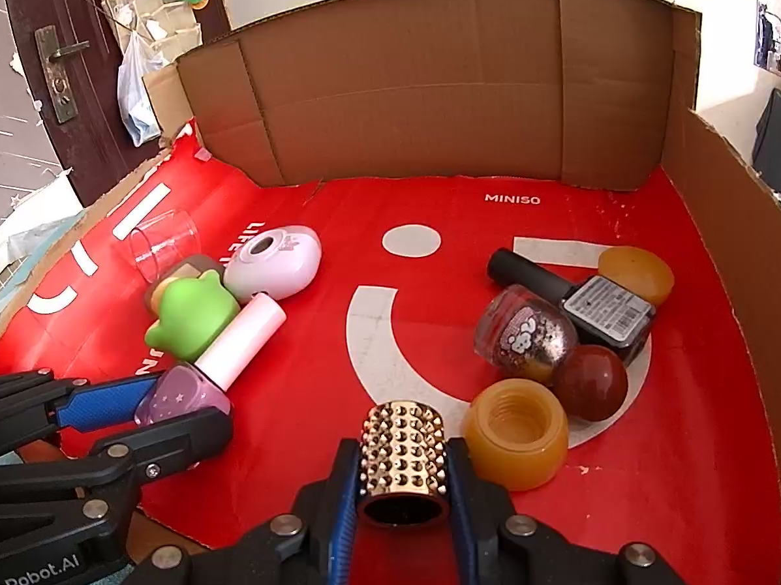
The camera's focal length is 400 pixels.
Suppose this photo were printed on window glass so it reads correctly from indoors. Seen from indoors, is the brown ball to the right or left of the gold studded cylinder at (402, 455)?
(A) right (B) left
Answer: A
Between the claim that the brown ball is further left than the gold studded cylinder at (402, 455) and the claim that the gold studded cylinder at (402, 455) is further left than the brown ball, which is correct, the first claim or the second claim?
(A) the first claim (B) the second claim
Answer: B
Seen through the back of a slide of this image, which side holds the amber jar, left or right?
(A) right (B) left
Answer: B
